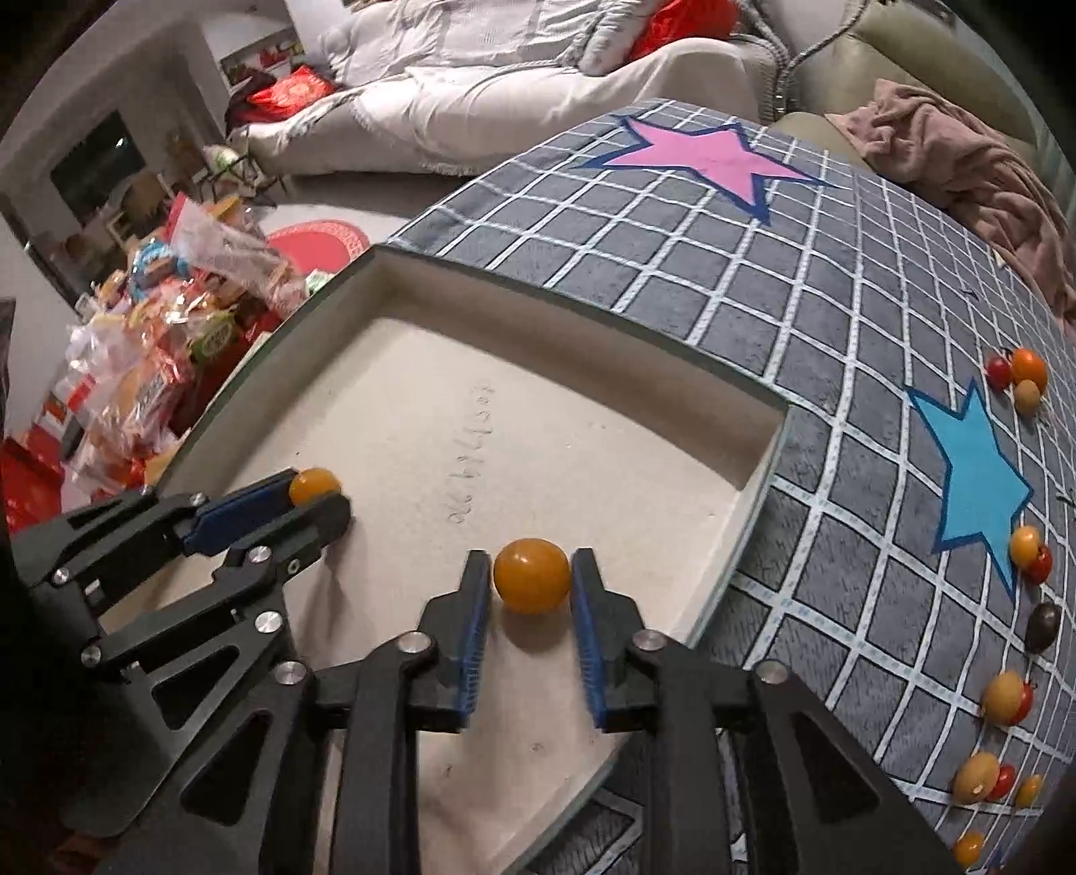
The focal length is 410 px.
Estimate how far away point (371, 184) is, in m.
1.450
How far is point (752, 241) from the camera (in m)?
0.203
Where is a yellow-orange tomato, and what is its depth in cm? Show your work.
Pixel: (532, 572)
Endpoints: (531, 538), (531, 613)
Size in the image = 613 - 538 = 75 px
Real size ~ 2.1 cm
Distance = focal length * real size / size in the image = 410 * 2.1 / 75 = 11.5 cm
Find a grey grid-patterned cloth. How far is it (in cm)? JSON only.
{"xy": [861, 296], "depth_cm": 17.5}
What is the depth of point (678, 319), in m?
0.179
